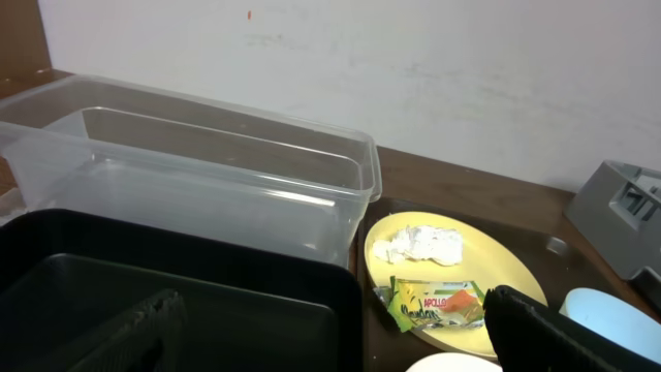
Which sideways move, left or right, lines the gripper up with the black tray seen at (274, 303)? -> left
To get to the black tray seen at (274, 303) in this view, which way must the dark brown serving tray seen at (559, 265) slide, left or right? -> left
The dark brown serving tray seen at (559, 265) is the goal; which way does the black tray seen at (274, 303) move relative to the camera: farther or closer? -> farther
